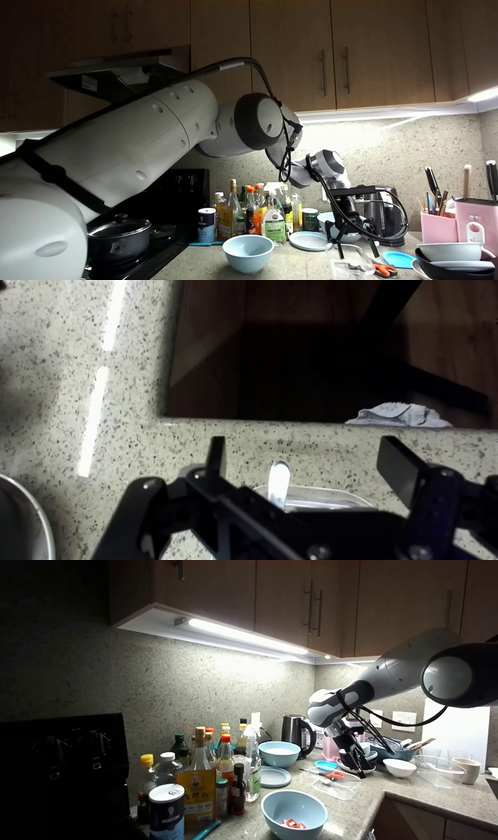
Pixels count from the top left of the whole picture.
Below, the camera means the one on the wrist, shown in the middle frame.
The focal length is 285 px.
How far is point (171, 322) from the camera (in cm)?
32.1
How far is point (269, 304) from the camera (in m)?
1.189
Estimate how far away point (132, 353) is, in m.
0.310
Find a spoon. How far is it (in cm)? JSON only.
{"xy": [278, 484], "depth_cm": 19.6}
